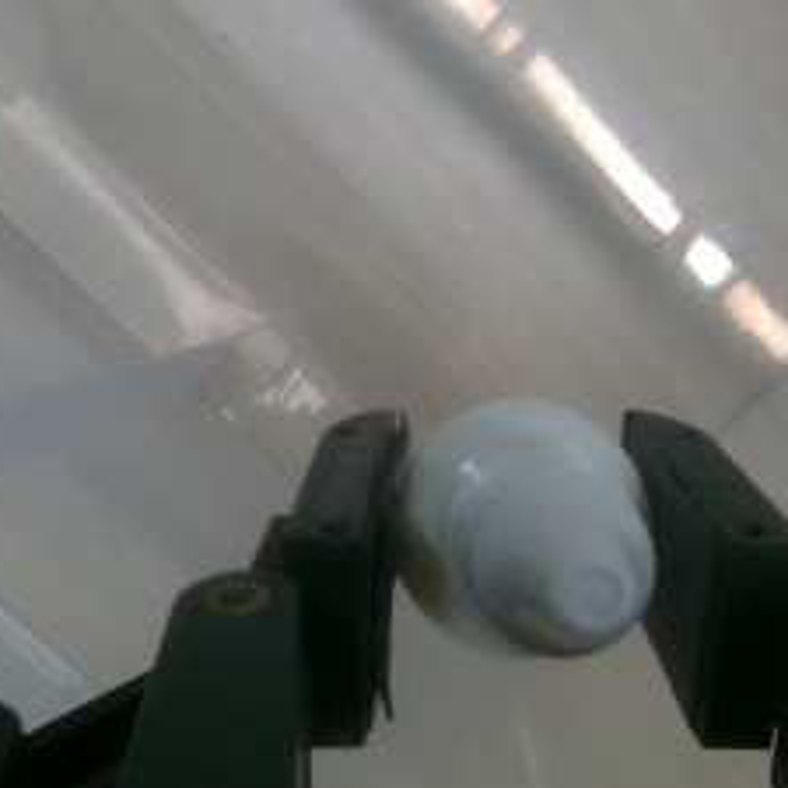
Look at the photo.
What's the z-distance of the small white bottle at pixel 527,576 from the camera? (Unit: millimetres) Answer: Looks like 74 millimetres.
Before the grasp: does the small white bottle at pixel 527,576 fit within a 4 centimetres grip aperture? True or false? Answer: True
